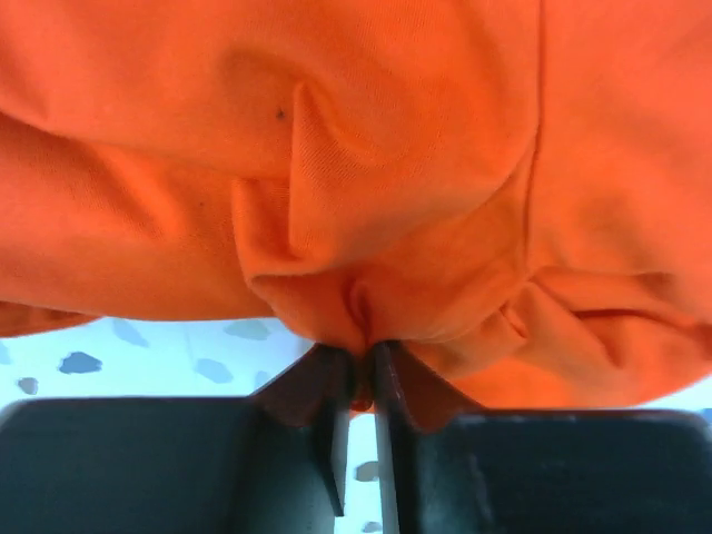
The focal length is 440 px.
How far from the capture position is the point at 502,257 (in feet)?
0.406

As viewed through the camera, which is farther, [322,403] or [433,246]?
[433,246]

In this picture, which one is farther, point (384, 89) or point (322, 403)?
point (384, 89)

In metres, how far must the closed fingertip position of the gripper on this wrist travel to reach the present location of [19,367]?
0.150

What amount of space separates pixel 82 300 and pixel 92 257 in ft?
0.051

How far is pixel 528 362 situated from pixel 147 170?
13.0cm

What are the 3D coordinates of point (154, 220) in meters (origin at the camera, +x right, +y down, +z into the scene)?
(-0.057, -0.014, 0.117)

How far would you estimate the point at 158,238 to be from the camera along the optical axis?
4.61 inches

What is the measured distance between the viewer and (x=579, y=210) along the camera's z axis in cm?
11.5

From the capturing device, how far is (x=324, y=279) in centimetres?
12.1

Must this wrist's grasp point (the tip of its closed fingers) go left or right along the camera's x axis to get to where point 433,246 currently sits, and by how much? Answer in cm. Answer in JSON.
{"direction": "right", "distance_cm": 2.0}

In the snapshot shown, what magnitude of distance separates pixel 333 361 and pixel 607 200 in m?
0.081

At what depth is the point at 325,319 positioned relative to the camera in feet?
0.388

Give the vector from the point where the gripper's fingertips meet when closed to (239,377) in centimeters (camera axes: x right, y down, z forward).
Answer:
(-5.0, 2.5, 2.9)

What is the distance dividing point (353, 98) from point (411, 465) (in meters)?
0.079

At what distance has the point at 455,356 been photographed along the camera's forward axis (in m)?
0.139

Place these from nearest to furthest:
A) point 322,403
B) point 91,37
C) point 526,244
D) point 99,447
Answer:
point 99,447
point 322,403
point 91,37
point 526,244

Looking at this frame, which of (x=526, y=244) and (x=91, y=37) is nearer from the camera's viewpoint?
(x=91, y=37)

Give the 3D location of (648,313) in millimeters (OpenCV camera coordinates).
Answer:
(89, 12, 137)

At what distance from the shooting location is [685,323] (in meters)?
0.135

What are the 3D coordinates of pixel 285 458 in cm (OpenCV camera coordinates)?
(-0.8, 1.8, 4.2)

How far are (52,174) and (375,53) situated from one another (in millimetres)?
89

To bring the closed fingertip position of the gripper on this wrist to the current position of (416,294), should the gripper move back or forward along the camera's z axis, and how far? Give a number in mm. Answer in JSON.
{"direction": "back", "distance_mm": 25}

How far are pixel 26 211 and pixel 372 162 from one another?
0.093m

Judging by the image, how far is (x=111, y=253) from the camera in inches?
4.66

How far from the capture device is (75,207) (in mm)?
114

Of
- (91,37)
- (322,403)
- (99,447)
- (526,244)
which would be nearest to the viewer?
(99,447)
